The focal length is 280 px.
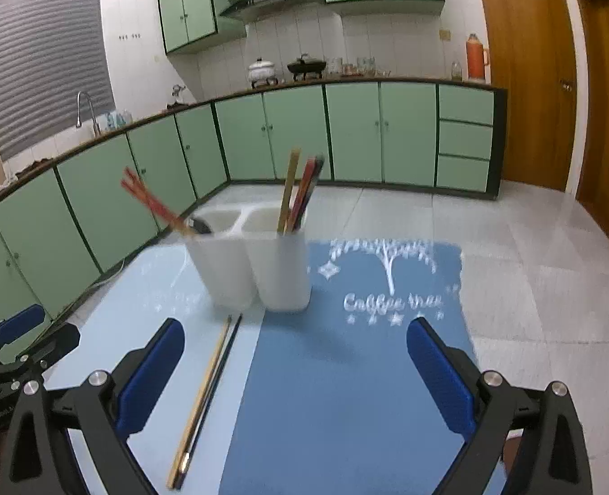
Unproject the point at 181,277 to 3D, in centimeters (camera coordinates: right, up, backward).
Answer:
(-20.8, -5.2, -43.1)

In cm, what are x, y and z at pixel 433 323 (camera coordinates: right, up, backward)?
(15.7, -9.2, -30.0)

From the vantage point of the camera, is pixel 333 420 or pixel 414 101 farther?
pixel 414 101

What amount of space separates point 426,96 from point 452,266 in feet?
4.679

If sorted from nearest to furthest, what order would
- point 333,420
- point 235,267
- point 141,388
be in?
point 141,388, point 333,420, point 235,267

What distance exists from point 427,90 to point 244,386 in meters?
1.732

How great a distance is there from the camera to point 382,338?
297 millimetres

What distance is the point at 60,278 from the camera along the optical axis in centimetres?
101.2

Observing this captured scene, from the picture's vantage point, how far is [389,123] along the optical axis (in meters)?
1.561

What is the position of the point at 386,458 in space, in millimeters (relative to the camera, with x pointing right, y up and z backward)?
(74, -186, -182)

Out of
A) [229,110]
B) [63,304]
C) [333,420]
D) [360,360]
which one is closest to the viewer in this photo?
[333,420]

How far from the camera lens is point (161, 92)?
193.8 centimetres

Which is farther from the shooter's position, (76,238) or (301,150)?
(301,150)

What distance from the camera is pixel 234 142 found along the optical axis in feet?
6.763

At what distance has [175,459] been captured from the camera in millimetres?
185

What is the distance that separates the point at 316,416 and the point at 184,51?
2891mm

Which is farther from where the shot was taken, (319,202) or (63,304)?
(319,202)

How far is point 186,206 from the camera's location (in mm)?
1842

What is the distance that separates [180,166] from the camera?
172.8cm

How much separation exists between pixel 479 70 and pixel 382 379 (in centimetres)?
188.3

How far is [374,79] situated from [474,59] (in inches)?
27.85

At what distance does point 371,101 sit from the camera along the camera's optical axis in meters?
1.520

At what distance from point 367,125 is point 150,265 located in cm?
158.2
